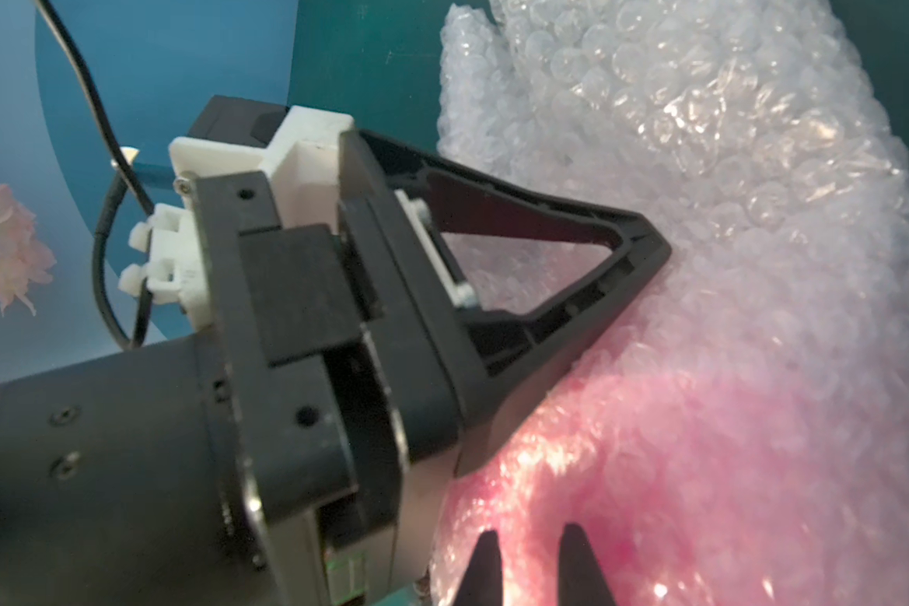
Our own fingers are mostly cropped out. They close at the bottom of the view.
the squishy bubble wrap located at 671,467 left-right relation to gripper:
right
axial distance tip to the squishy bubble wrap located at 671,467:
1.7 cm
